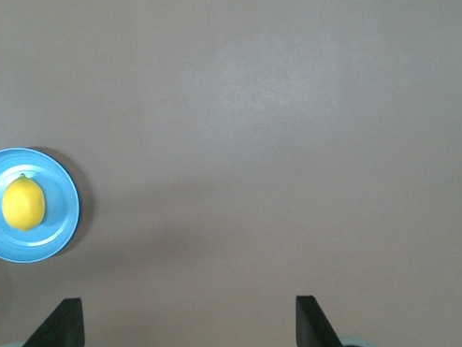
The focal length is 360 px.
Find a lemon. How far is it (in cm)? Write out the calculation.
Location: (23, 205)
Edges: (6, 187), (40, 221)
Apparent size = √((40 - 6)² + (221 - 187)²) = 48 px
Real size ≈ 7.6 cm
Distance from the camera = focal length · real size / apparent size = 360 · 7.6 / 48 = 57.0 cm
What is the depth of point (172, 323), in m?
0.66
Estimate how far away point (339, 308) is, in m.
0.66
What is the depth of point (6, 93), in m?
0.62
